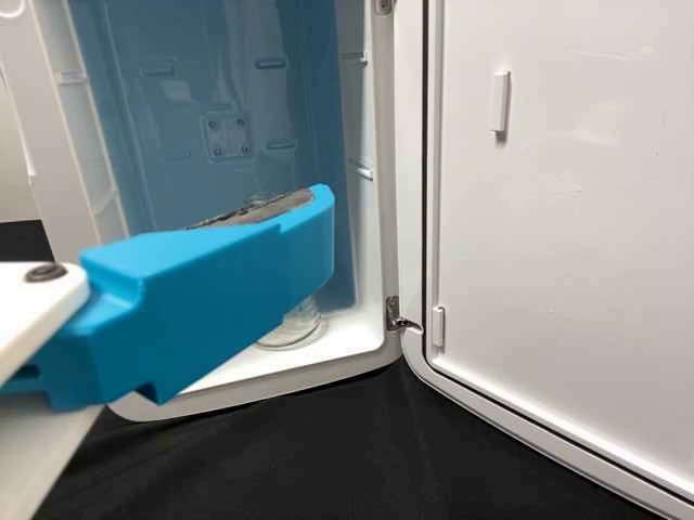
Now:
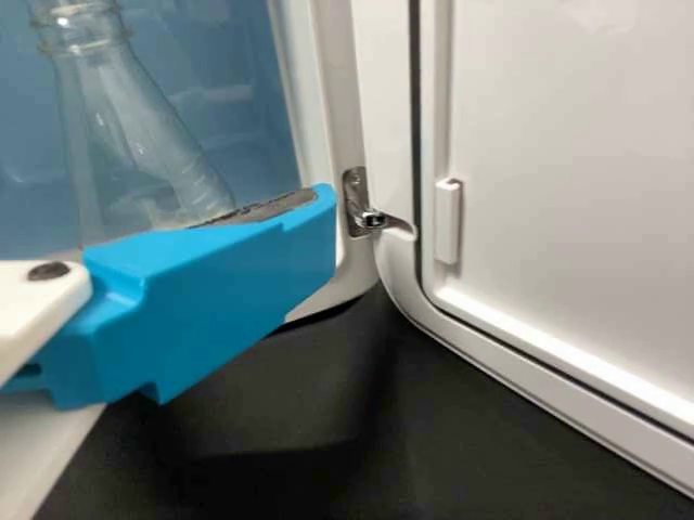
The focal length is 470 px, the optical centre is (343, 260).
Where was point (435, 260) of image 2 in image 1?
[432, 344]
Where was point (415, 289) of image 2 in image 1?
[423, 361]
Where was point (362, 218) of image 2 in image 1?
[396, 321]
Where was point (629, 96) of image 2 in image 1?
[501, 285]
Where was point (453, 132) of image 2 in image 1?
[440, 287]
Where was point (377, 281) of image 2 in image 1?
[401, 356]
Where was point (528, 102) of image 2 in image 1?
[468, 281]
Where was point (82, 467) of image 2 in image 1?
[253, 444]
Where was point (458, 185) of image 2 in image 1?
[442, 310]
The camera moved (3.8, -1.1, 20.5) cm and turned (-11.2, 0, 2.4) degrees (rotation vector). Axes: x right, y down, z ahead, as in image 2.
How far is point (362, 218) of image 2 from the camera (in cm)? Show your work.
Match in image 1: (396, 321)
Lens distortion: small
Corrected for the turn = (396, 321) rotated by (11.2, 0, -2.4) degrees = (396, 227)
Shift in x = 396 - 362 = 34 px
Pixels from centre = 396 - 343 = 53 px
Depth = (focal length × move right - pixels from centre × move ahead) / shift = (470 × 3.8 - 53 × 20.5) / 34 = (1786 - 1086.5) / 34 = 699.5 / 34 = 20.6 cm
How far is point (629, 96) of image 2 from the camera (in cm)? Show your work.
Match in image 1: (501, 285)
Lens distortion: small
Corrected for the turn = (501, 285) rotated by (11.2, 0, -2.4) degrees = (502, 186)
Shift in x = 502 - 629 = -127 px
Pixels from centre = 502 - 343 = 159 px
Depth = (focal length × move right - pixels from centre × move ahead) / shift = (470 × 3.8 - 159 × 20.5) / (-127) = (1786 - 3259.5) / (-127) = -1473.5 / (-127) = 11.6 cm
